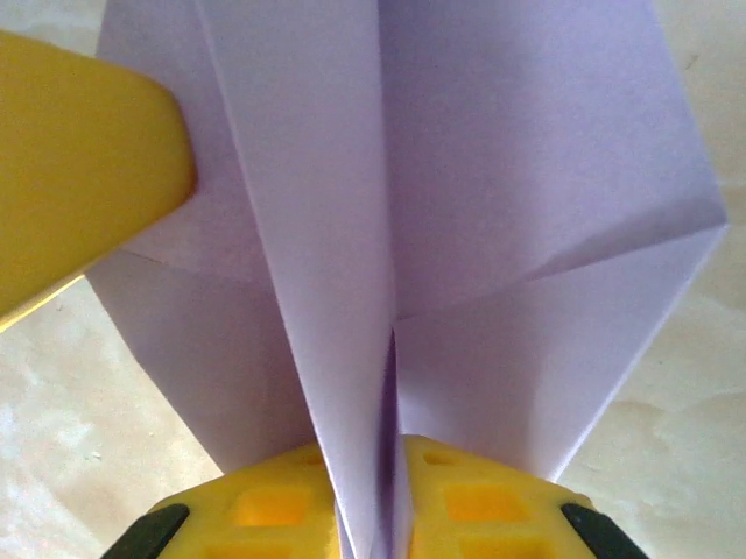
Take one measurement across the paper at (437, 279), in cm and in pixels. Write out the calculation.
Actual span ≈ 10.4 cm
Endpoints: (90, 279), (691, 279)
Span in the image = 691 - 90 = 601 px
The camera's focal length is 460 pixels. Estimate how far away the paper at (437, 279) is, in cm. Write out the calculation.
Distance = focal length * actual span / span in the image = 460 * 10.4 / 601 = 8.0 cm
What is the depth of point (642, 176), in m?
0.07
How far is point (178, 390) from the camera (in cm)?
9.0
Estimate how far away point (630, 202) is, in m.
0.08
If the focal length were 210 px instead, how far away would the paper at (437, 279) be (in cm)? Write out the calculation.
Distance = focal length * actual span / span in the image = 210 * 10.4 / 601 = 3.6 cm
